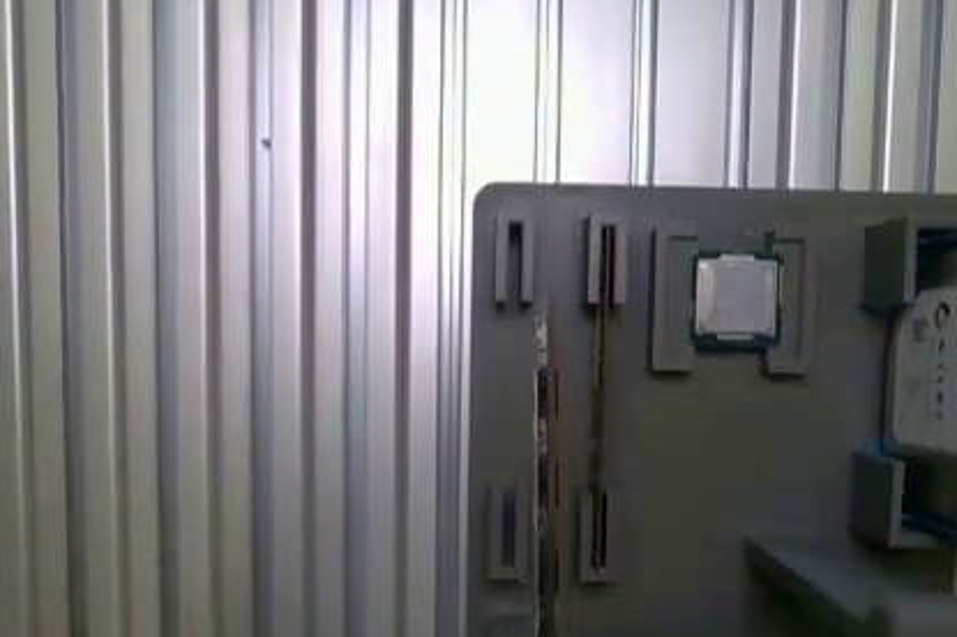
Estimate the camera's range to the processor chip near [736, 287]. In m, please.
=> About 0.358 meters.
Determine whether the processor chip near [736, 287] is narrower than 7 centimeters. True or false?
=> True.
